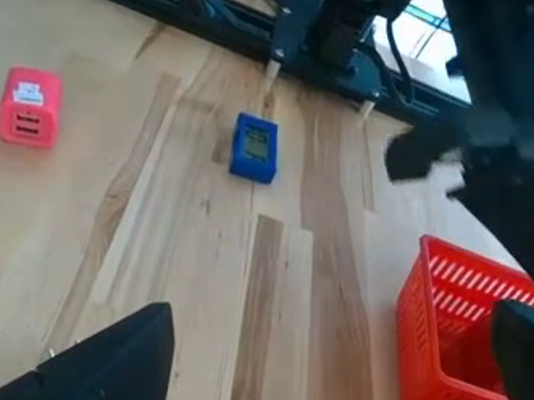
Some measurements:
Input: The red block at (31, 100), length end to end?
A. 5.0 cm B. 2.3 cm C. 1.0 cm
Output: A. 5.0 cm
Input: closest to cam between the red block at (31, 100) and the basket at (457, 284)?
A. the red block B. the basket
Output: A. the red block
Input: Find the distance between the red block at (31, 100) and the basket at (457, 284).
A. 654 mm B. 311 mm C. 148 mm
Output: B. 311 mm
